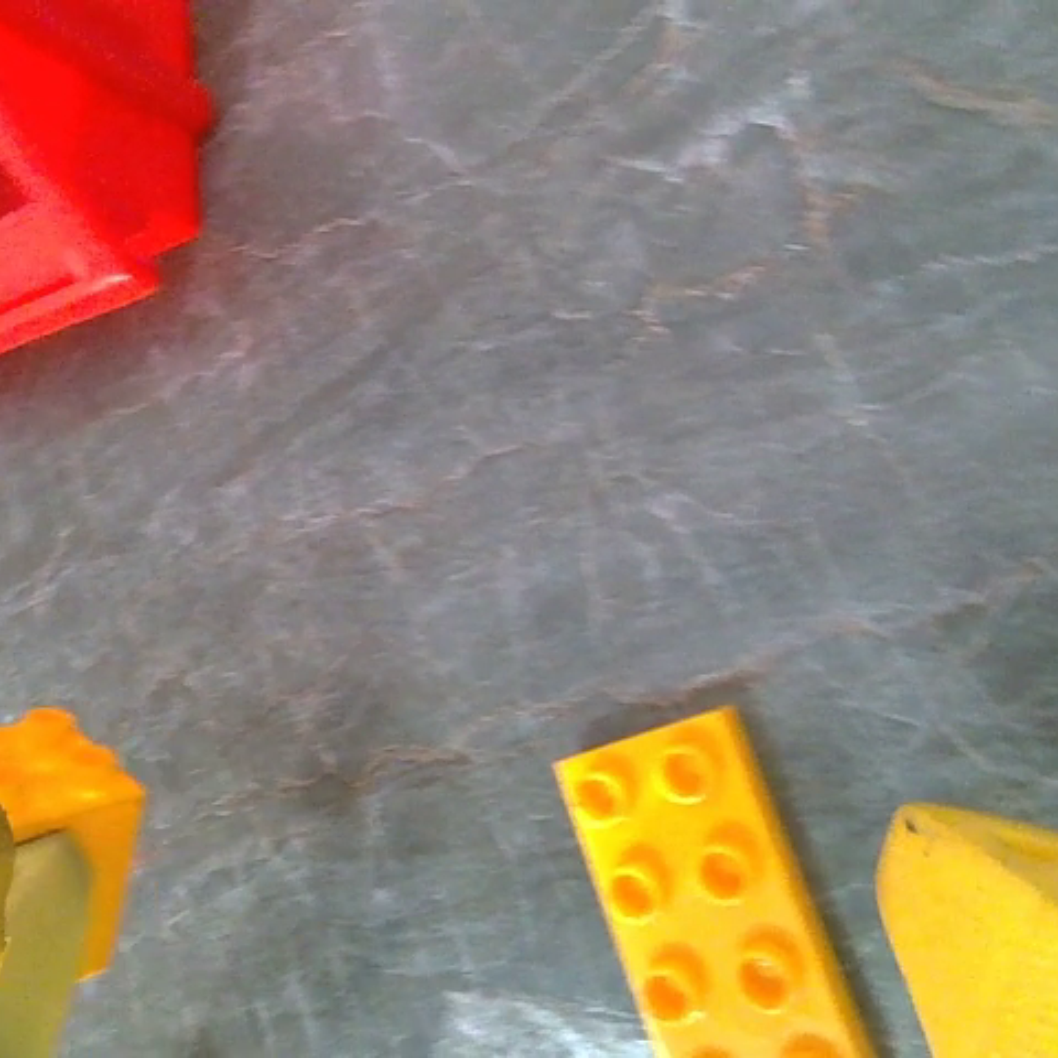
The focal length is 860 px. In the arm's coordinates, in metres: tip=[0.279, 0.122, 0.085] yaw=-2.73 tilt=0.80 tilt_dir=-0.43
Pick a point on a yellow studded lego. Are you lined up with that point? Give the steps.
Yellow studded lego: pixel (732, 970)
Spot straight below the gripper: (654, 767)
Error right in the picture ≈ 0.012 m
Error up in the picture ≈ -0.030 m
Picture right, in the arm's axes = (cos(yaw), sin(yaw)) = (cos(-2.73), sin(-2.73)) = (-0.916, -0.400)
Picture up, in the arm's axes = (-sin(yaw), cos(yaw)) = (0.400, -0.916)
Move = error right · picture right + error up · picture up = 0.012 · (-0.916, -0.400) + (-0.030) · (0.400, -0.916) = (-0.023, 0.023) m
Goal = tip + move = (0.279, 0.122) + (-0.023, 0.023) = (0.256, 0.145) m
Distance to move = √((-0.023)² + 0.023²) = 0.033 m
Lined up (within 0.02 m)? 0.033 ≥ 0.02, so no
